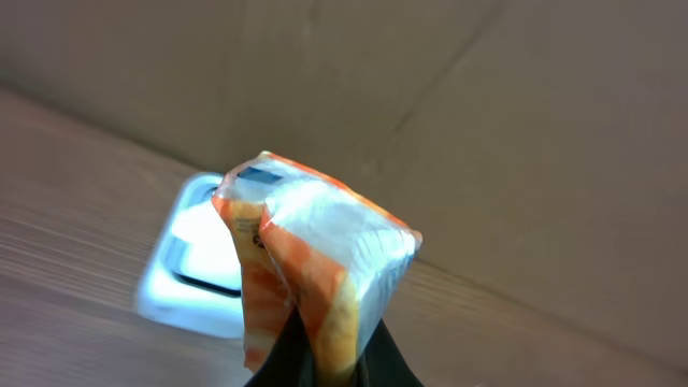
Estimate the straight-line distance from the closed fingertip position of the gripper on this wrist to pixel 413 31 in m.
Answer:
0.215

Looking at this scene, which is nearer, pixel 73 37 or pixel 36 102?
pixel 73 37

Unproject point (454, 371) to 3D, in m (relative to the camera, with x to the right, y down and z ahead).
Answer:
(0.131, 0.207, 0.399)

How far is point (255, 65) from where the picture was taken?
0.295 metres

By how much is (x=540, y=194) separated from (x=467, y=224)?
0.291 ft

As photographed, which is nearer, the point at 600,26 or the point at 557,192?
the point at 600,26

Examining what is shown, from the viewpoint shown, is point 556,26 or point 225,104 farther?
point 225,104

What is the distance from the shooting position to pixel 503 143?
306mm

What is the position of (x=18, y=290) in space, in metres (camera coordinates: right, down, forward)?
(-0.269, 0.083, 0.289)

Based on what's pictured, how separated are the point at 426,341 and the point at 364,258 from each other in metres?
0.377

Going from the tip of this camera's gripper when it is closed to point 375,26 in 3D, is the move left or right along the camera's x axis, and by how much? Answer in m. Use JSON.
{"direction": "right", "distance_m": 0.025}

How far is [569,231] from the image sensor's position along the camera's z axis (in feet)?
1.253

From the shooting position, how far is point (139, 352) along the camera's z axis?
11.76 inches

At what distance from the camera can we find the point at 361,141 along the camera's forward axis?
34.0cm

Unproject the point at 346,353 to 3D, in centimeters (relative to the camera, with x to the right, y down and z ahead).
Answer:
(0.1, 3.2, 6.8)

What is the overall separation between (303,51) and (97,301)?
28.1 centimetres

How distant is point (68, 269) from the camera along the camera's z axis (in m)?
0.309

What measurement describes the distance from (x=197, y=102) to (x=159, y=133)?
84 mm

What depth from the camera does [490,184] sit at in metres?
0.349

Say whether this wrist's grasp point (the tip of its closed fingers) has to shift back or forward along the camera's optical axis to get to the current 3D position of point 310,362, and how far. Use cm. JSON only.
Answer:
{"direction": "back", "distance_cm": 2.7}

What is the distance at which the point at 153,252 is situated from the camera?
0.342 metres

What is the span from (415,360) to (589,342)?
0.299m

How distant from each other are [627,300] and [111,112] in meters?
0.687

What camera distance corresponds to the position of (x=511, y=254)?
1.436 feet

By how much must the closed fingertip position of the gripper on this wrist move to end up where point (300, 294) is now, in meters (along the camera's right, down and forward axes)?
(-0.008, -0.013, -0.020)

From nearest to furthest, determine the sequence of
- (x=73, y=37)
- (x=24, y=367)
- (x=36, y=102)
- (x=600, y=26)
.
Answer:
1. (x=600, y=26)
2. (x=24, y=367)
3. (x=73, y=37)
4. (x=36, y=102)

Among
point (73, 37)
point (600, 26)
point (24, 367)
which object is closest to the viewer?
point (600, 26)
